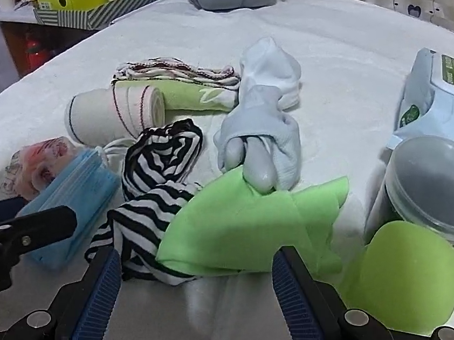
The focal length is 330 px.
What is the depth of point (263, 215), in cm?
15.5
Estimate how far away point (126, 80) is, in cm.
27.4
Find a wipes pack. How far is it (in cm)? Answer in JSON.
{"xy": [452, 99], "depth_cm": 16.6}
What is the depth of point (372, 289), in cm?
10.7
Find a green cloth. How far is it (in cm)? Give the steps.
Location: (229, 228)
Edge pixels: (174, 217), (332, 232)
Apparent size = √((332 - 174)² + (232 - 217)²) = 159 px
Real size ≈ 8.1 cm
Depth = focal length × real size / apparent size = 330 × 8.1 / 159 = 16.8 cm
